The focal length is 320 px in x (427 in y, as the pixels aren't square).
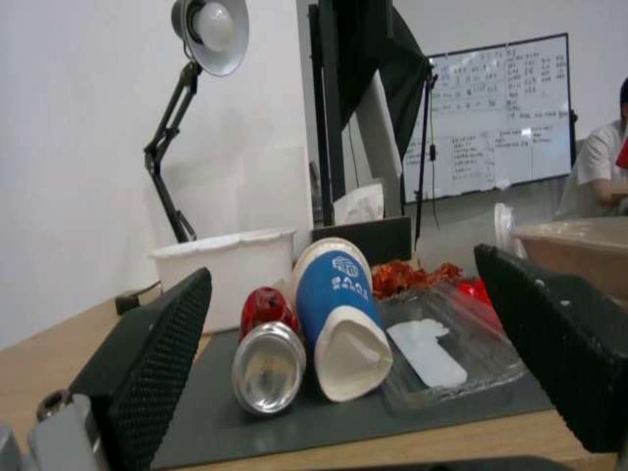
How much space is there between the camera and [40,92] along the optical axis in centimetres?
76.7

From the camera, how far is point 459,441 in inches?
7.72

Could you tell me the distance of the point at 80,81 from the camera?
0.770 meters

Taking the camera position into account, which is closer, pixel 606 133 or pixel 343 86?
pixel 343 86

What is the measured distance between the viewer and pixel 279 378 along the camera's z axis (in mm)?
235

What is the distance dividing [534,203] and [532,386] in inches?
128.52

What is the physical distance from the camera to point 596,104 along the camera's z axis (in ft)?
8.621

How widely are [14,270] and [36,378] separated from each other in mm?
584

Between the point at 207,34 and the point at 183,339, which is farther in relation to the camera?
the point at 207,34

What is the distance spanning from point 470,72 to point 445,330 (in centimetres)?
273.5

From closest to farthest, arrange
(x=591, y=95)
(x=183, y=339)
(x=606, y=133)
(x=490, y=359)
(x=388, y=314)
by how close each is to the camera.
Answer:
(x=183, y=339), (x=490, y=359), (x=388, y=314), (x=606, y=133), (x=591, y=95)

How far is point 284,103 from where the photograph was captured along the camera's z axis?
0.796 m

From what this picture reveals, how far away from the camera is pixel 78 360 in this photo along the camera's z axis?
424 mm

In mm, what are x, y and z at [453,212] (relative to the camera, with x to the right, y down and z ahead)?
(1311, -195, 2923)

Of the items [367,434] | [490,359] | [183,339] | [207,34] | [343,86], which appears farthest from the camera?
[343,86]

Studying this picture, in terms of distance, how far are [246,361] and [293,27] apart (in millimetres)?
721

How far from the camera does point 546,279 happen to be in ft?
0.286

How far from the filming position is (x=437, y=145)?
2.600 m

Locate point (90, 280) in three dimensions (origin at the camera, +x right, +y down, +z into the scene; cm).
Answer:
(-56.2, 7.6, 80.8)

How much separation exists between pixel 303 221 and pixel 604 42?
127.77 inches

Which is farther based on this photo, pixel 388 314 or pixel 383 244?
pixel 383 244

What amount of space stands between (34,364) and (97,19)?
644mm

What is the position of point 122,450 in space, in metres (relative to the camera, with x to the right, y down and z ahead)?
(-0.041, 0.034, 0.069)
